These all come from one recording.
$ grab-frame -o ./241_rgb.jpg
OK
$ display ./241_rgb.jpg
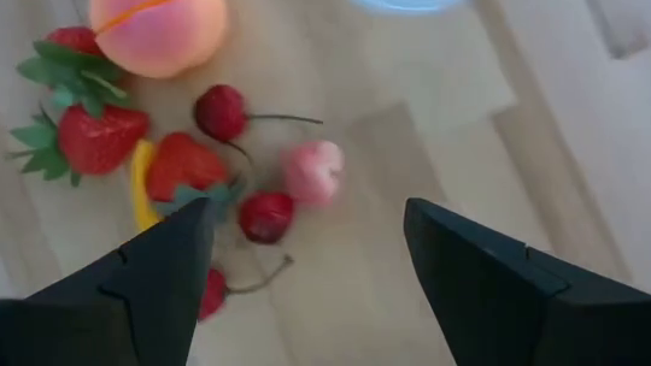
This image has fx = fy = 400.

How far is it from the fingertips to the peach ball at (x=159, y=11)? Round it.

0.09 m

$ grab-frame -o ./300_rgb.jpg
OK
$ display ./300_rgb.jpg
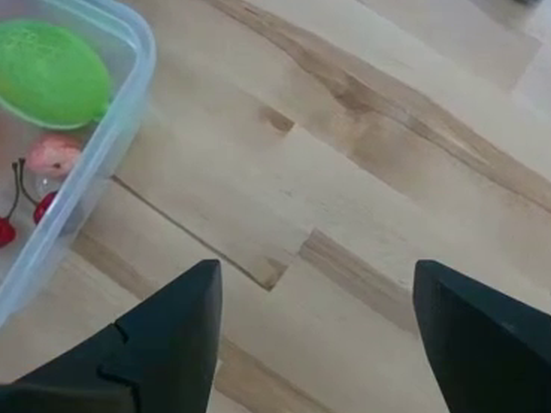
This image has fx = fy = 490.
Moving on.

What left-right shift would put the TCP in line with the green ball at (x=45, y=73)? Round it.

left by 0.13 m

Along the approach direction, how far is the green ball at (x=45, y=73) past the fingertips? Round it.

0.14 m

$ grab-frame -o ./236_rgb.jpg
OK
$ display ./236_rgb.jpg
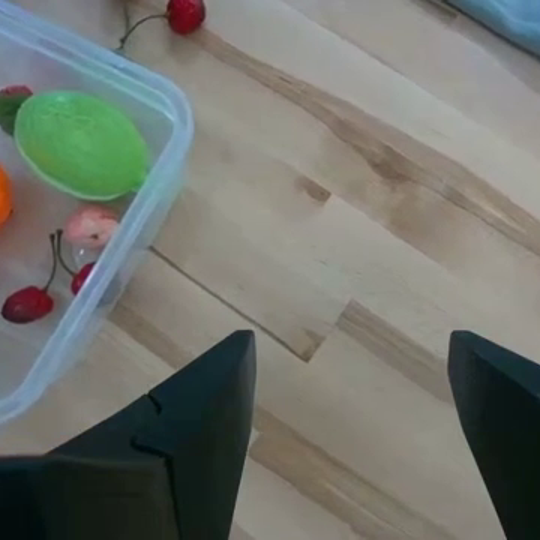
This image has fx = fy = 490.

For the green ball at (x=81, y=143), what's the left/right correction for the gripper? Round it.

left by 0.13 m

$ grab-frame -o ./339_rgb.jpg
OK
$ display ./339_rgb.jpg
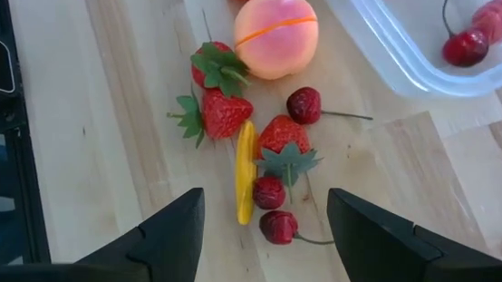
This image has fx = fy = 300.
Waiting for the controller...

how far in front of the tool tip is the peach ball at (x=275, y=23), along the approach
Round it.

0.08 m

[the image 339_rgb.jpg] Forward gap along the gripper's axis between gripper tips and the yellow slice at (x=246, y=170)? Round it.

0.07 m

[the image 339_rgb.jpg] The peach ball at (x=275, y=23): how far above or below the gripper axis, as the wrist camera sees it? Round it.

up by 0.06 m

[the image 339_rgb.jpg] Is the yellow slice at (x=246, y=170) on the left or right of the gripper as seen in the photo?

left

